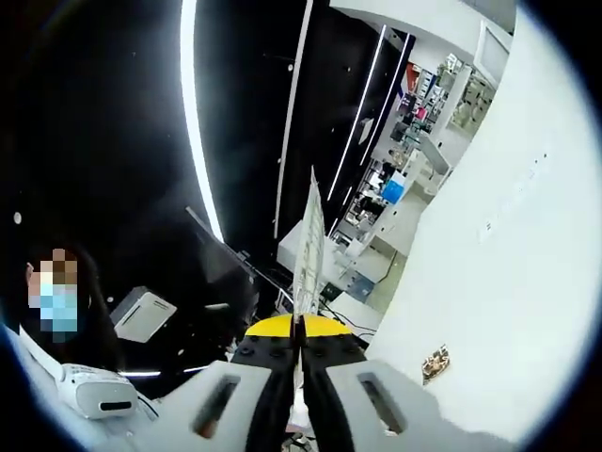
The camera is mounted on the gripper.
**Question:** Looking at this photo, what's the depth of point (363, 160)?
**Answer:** approximately 5.47 m

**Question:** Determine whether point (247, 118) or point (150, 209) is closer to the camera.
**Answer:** point (150, 209)

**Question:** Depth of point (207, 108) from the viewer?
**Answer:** approximately 1.57 m

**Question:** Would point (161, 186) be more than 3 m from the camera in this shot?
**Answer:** no

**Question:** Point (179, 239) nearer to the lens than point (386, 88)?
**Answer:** yes

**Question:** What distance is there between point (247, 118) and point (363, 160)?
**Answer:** approximately 4.29 m

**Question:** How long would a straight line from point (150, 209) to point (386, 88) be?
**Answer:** approximately 6.08 m

